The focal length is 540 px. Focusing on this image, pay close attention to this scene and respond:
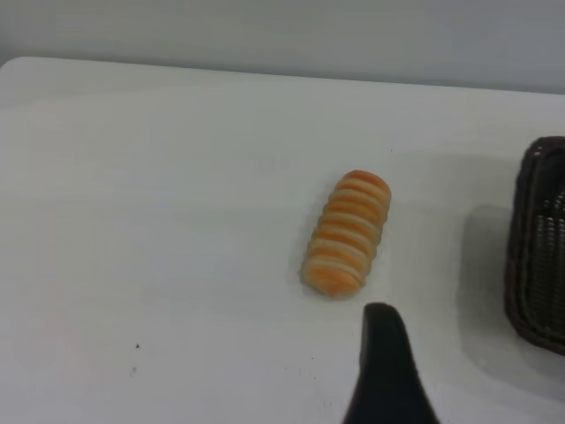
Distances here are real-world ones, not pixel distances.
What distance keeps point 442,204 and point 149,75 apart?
38.6 cm

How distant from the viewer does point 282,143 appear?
63.1 centimetres

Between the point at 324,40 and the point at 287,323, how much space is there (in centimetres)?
37.5

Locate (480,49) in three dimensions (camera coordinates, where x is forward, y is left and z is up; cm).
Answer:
(69.1, -24.3, 21.4)

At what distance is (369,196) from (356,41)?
9.64 inches

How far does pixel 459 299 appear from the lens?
1.759 feet

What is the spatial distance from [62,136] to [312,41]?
0.322 metres

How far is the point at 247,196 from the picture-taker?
581mm

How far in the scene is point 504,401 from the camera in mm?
483

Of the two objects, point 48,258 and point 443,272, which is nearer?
point 48,258

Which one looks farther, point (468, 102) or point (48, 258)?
point (468, 102)

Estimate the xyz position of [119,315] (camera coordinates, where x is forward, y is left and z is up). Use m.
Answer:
(0.489, 0.152, -0.088)

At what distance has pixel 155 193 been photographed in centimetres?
57.0

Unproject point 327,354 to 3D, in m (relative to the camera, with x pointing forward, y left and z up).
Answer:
(0.490, -0.036, -0.123)

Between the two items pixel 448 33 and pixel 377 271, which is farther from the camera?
pixel 448 33

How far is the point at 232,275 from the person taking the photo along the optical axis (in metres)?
0.525

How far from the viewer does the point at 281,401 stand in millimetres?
462

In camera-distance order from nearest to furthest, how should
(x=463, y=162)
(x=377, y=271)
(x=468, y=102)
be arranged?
(x=377, y=271) → (x=463, y=162) → (x=468, y=102)

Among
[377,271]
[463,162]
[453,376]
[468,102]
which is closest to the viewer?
[453,376]

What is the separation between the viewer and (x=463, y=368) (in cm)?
49.6

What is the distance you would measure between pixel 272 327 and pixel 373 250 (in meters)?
0.123

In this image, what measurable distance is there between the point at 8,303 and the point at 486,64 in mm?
619

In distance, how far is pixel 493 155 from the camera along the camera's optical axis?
2.153ft
